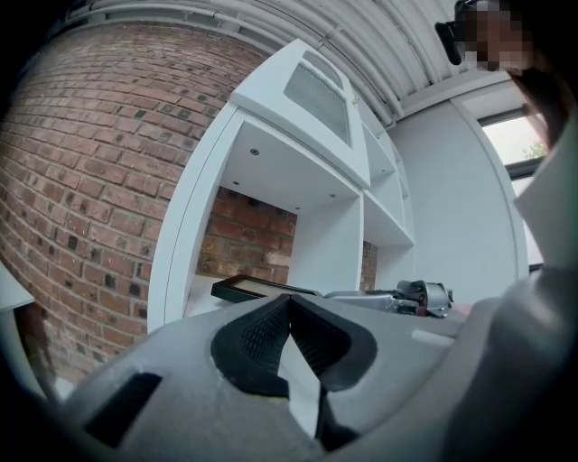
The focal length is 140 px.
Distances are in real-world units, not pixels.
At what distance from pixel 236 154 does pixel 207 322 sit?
234 millimetres

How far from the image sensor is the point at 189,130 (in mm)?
345

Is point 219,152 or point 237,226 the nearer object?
point 219,152

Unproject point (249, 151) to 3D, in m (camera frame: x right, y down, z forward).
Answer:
(-0.064, -0.124, 0.195)

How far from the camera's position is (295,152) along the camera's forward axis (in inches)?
7.36

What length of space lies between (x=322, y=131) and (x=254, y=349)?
0.918 feet

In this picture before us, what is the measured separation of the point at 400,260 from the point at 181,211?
989mm

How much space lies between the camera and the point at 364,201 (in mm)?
321

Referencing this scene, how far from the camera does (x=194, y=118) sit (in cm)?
35.3

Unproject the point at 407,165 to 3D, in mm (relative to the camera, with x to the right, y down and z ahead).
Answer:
(1148, -619, 1010)

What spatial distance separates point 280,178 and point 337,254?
198 millimetres

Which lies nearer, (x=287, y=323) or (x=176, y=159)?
(x=287, y=323)

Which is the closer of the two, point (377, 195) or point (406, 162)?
point (377, 195)

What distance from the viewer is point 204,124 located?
375mm

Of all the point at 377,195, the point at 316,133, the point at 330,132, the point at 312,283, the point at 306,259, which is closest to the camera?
the point at 316,133

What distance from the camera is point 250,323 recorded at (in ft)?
0.208

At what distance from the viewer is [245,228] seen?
432mm

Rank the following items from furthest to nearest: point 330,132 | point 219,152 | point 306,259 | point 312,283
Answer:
1. point 306,259
2. point 312,283
3. point 330,132
4. point 219,152

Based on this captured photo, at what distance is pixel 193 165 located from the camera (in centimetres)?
10.5

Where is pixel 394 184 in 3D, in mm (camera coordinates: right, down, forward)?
(513, -219, 558)

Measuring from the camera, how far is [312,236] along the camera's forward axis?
0.367 m

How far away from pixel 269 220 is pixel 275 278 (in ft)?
0.692

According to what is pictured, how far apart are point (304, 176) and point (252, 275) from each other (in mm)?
348
